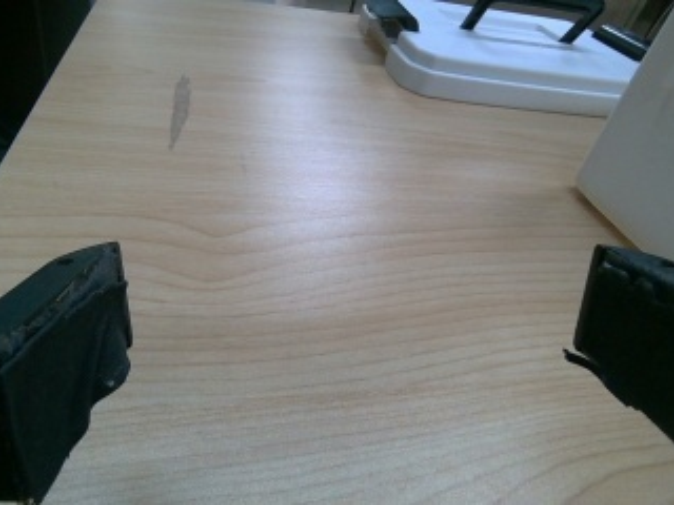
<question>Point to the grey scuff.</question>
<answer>column 180, row 106</answer>
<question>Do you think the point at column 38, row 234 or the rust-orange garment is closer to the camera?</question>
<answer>not found</answer>
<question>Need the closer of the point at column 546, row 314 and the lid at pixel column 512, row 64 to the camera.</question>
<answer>point at column 546, row 314</answer>
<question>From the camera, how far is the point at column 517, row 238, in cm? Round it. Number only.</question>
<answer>30</answer>
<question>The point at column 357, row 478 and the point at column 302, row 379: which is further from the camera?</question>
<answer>point at column 302, row 379</answer>
